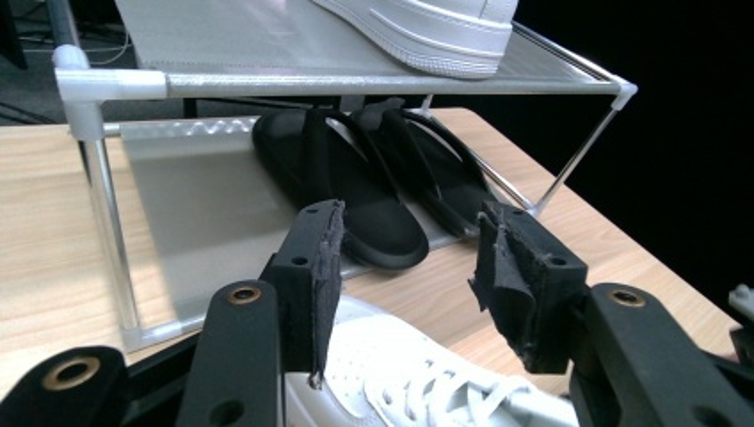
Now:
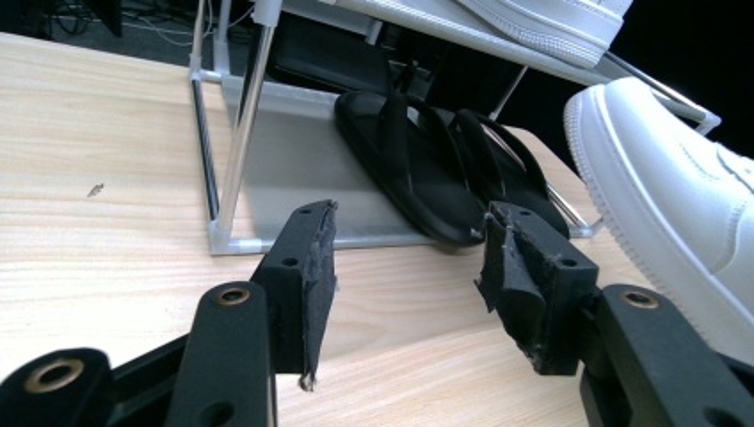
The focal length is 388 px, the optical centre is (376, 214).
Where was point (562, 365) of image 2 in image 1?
on the gripper
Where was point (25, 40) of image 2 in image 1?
out of view
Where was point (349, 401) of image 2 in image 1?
out of view
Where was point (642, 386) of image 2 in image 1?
on the gripper
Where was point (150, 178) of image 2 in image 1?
[45, 276]
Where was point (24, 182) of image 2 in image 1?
out of view
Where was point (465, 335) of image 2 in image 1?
hidden
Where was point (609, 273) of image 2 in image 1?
hidden
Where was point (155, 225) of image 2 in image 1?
[57, 333]
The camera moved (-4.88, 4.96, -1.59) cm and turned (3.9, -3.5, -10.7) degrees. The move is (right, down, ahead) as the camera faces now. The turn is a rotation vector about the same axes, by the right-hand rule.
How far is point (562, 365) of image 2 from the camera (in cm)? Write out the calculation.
In image 1: it moves with the camera, so can't triangulate
Depth by eye ≈ 8.0 cm
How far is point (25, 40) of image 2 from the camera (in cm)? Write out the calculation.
In image 1: out of view, so can't triangulate
Depth by eye ≈ 38.0 cm
